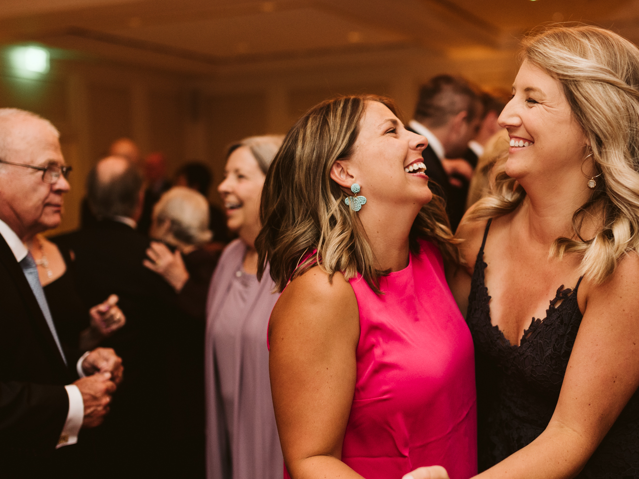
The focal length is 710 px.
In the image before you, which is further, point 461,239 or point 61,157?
point 61,157

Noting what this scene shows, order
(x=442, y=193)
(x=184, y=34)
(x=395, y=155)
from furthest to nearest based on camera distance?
(x=184, y=34) → (x=442, y=193) → (x=395, y=155)

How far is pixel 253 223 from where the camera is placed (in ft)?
8.57

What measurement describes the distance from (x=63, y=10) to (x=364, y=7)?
108 inches

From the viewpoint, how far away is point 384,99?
1.69 meters

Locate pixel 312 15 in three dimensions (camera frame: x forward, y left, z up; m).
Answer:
(7.77, 0.07, 2.42)

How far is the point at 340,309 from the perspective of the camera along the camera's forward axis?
1418 millimetres

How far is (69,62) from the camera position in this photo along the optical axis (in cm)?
987

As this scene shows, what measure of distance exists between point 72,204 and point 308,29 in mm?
3943

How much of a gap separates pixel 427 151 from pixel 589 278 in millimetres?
1704

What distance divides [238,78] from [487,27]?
4755 mm

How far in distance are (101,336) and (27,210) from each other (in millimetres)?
681

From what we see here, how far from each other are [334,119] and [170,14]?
6072 millimetres

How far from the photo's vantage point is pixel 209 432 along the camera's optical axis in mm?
2580

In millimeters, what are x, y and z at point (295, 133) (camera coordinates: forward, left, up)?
(1626, 53, 239)

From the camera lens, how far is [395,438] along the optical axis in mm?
1472

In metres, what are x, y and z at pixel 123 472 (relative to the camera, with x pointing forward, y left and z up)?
(3.07, 0.83, -0.99)

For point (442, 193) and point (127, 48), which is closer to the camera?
point (442, 193)

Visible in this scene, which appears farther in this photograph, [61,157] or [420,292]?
[61,157]

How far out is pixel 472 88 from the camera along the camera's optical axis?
12.1 feet

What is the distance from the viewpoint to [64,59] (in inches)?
384

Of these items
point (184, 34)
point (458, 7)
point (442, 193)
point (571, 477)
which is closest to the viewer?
point (571, 477)

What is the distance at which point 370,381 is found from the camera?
4.78 feet
